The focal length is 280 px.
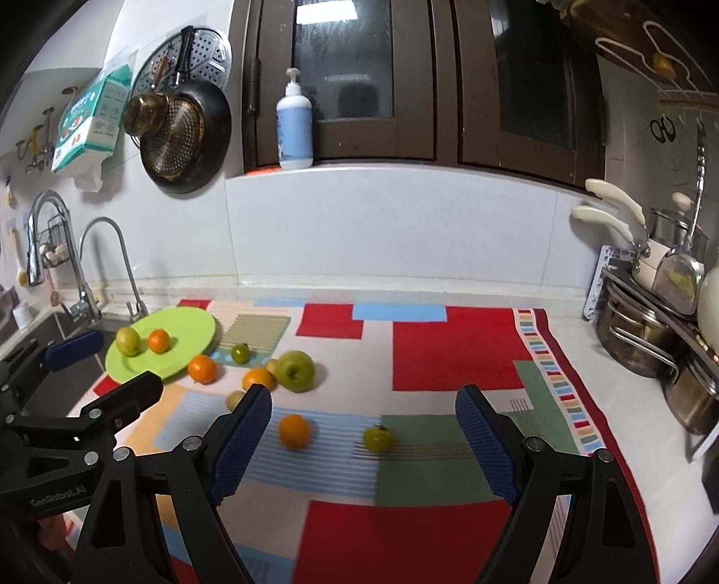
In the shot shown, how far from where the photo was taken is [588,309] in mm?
423

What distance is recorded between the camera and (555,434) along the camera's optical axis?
0.766 ft

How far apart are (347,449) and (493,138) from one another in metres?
0.531

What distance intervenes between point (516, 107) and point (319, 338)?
1.813 feet

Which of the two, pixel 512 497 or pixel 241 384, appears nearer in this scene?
pixel 512 497

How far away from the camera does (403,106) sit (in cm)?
38.7

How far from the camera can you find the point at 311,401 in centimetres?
30.3

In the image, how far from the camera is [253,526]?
16.4 centimetres

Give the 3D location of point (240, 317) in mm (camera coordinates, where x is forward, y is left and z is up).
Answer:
(463, 221, -15)

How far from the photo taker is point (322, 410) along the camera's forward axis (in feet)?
0.957

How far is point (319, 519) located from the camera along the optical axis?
17.8 centimetres

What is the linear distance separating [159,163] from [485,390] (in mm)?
635

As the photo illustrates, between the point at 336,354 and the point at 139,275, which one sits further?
the point at 139,275

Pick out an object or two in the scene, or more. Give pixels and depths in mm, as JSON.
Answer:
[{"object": "yellowish pear", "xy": [128, 341], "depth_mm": 324}, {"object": "orange", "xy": [158, 339], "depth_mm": 346}, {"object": "patchwork mat", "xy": [450, 351], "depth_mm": 378}, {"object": "green apple", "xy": [295, 371], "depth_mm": 299}]

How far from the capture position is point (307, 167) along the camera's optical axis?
417mm

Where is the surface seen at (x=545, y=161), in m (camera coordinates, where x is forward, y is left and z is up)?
(0.393, -0.352, 0.285)

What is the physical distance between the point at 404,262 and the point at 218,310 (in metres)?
0.355

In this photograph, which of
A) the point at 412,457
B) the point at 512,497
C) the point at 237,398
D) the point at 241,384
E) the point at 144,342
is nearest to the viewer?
the point at 512,497
